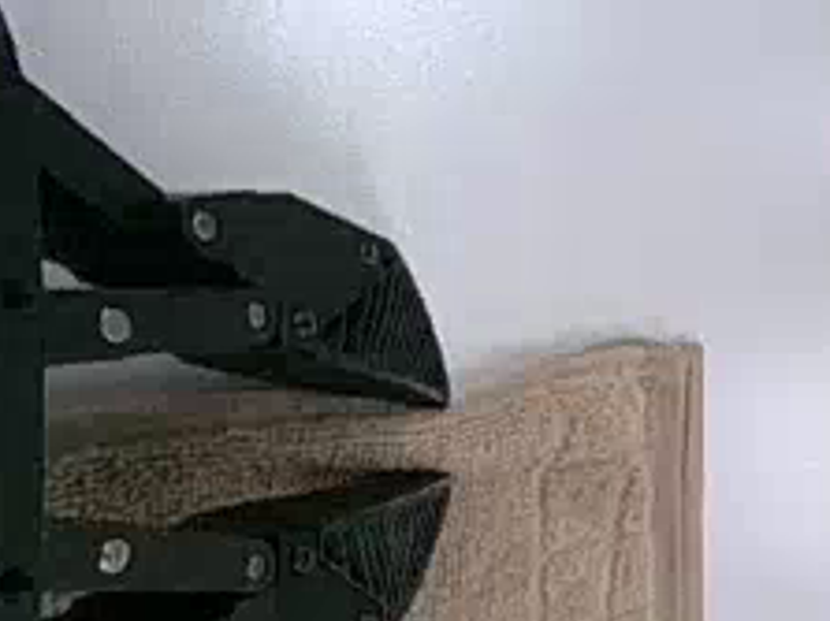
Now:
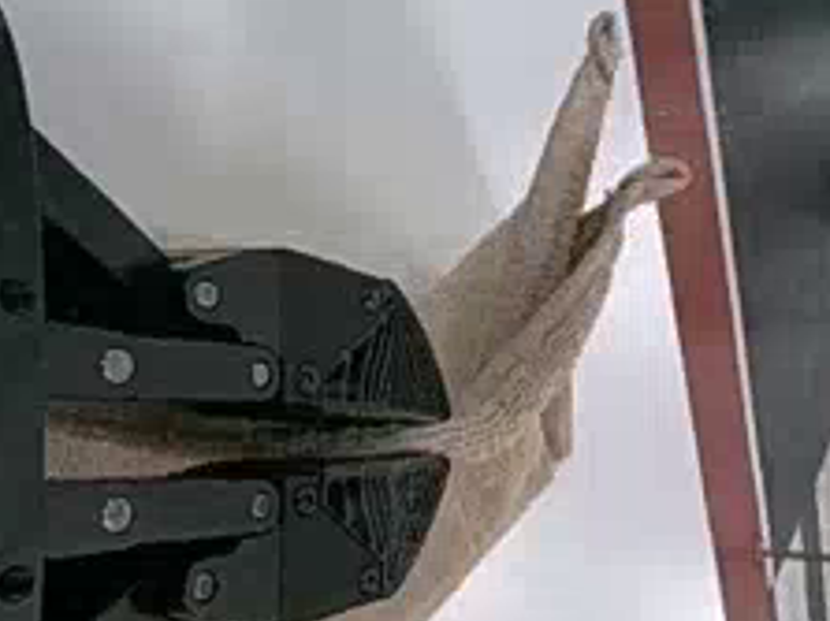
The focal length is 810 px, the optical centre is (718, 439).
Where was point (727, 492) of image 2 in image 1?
out of view
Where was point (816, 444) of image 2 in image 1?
out of view
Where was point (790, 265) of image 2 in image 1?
out of view
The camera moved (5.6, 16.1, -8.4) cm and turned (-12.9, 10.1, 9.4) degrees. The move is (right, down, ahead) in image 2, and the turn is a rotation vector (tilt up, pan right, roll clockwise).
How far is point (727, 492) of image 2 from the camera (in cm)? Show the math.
Same point in image 1: out of view, so can't triangulate
Depth by eye ~ 334.3 cm
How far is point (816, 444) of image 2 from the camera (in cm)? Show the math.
Same point in image 1: out of view, so can't triangulate
Depth by eye ~ 476.3 cm
